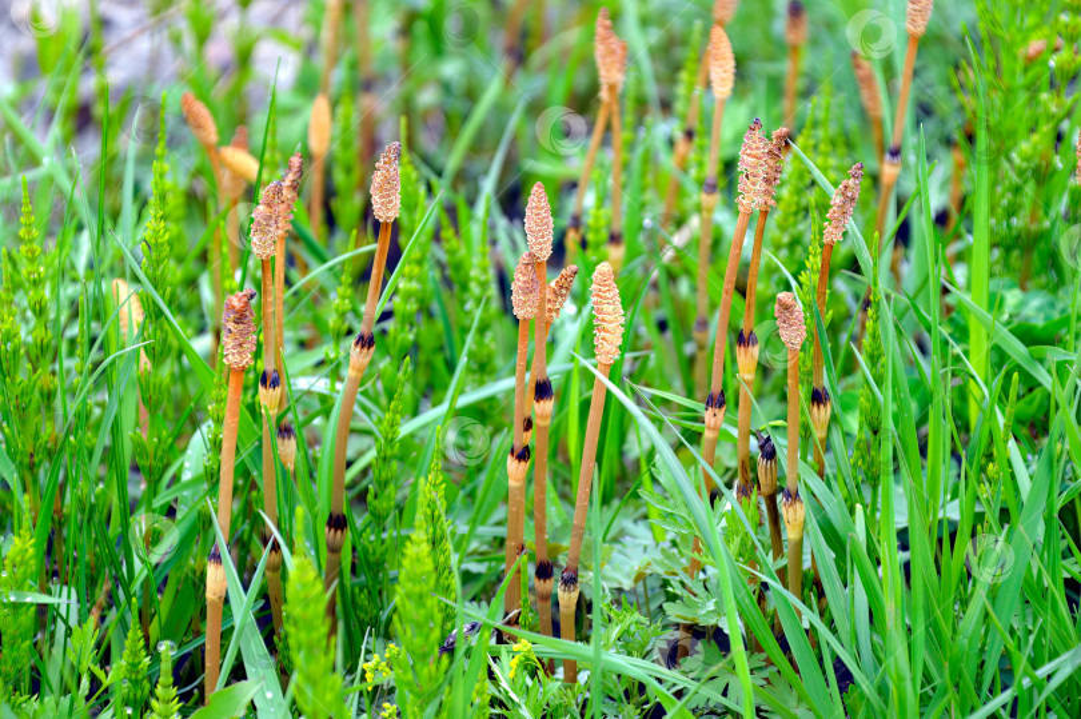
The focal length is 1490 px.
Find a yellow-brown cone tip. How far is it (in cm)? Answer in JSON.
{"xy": [606, 315], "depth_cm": 43.9}
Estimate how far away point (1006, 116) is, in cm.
61.9
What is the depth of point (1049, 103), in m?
0.612
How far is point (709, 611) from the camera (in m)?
0.471
